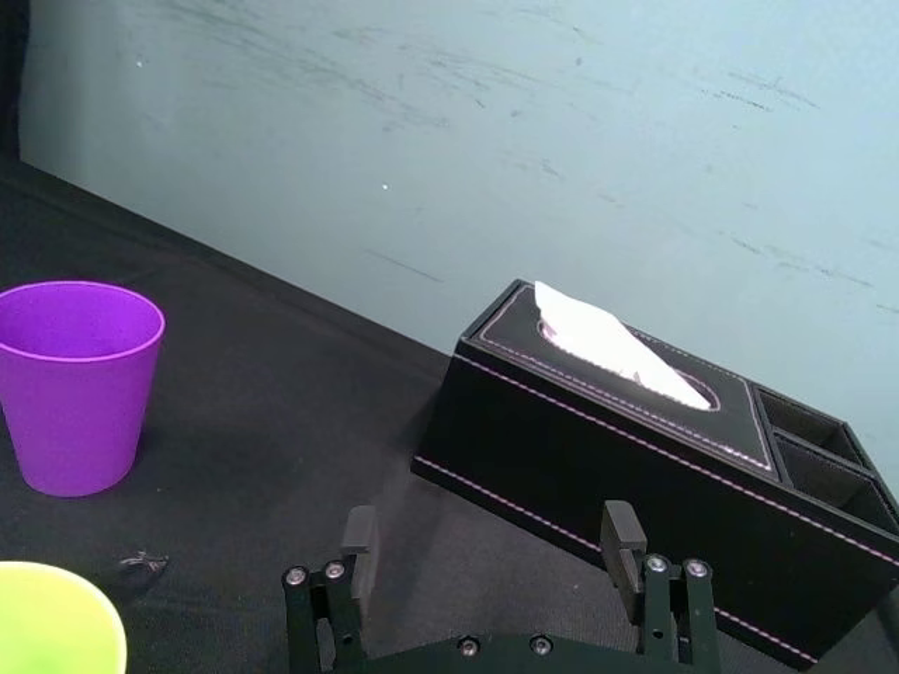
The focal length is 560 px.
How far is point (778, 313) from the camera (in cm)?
60.3
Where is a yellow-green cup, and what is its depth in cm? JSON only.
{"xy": [61, 625], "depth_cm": 14.0}
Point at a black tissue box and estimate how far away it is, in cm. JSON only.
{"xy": [756, 485], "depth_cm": 26.0}
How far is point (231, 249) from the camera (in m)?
0.81
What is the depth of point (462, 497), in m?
0.32
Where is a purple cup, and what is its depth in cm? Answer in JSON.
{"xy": [79, 340], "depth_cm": 25.8}
